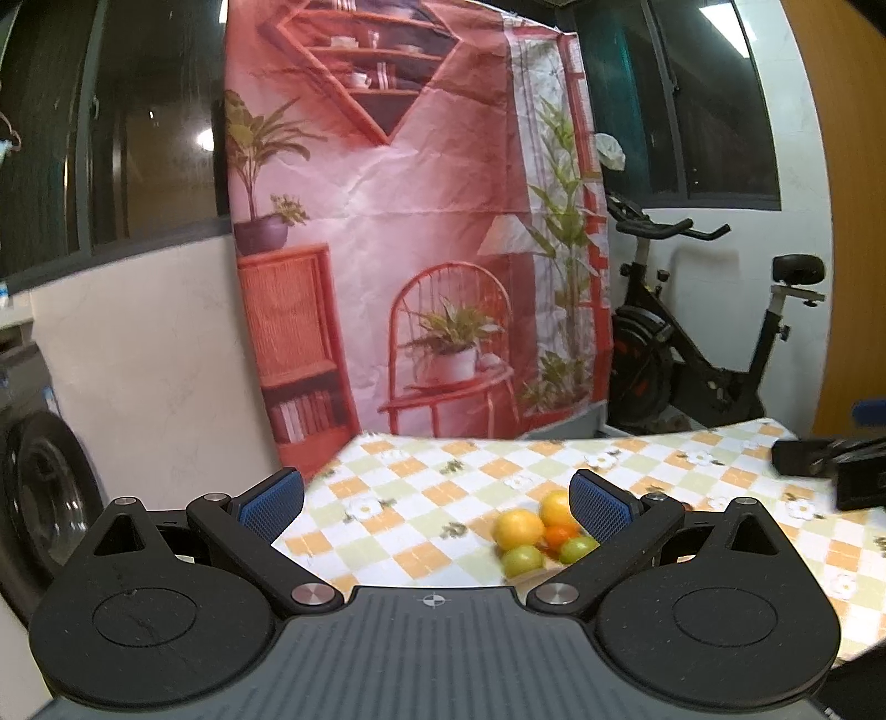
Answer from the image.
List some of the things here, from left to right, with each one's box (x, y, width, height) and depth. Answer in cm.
- pink printed tapestry: [226, 0, 386, 477], 100.1 cm
- yellow round fruit: [492, 509, 53, 42], 45.2 cm
- green round fruit: [501, 545, 43, 33], 40.8 cm
- yellow round fruit: [539, 490, 40, 38], 47.7 cm
- orange fruit: [544, 526, 35, 26], 45.5 cm
- green round fruit: [559, 536, 40, 29], 40.7 cm
- white plastic bag: [595, 133, 31, 38], 163.0 cm
- black exercise bike: [607, 193, 219, 235], 143.2 cm

